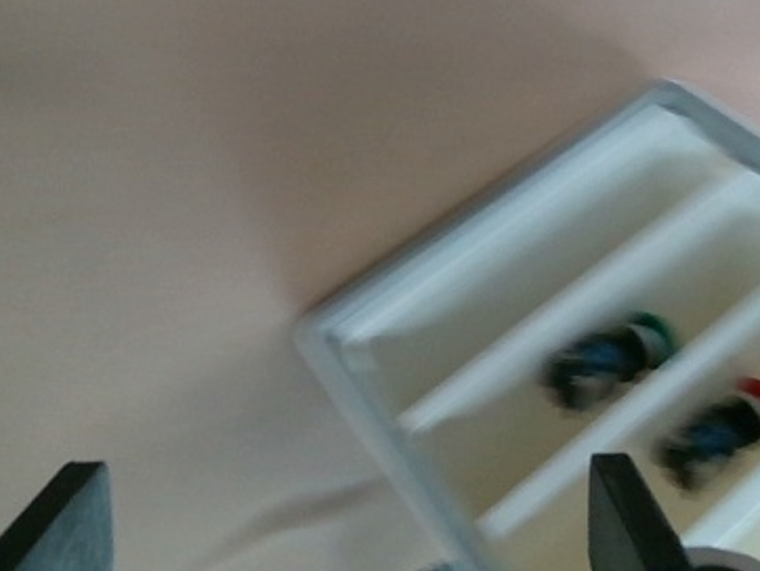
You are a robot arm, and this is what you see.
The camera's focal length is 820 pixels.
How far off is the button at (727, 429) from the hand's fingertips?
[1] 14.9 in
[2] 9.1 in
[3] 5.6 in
1

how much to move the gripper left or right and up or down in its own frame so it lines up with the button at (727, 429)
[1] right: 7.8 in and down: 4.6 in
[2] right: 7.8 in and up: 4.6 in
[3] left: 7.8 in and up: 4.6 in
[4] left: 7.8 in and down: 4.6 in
1

